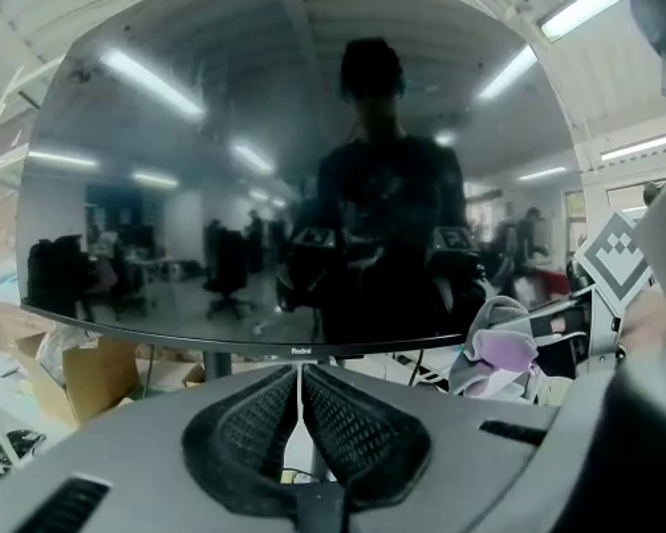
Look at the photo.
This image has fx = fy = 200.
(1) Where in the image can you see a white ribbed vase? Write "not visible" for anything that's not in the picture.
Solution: not visible
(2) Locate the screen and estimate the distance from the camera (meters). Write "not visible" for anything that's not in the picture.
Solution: x=272, y=171, 0.202 m
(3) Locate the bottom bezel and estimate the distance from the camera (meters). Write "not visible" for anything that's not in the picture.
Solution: x=300, y=349, 0.239 m
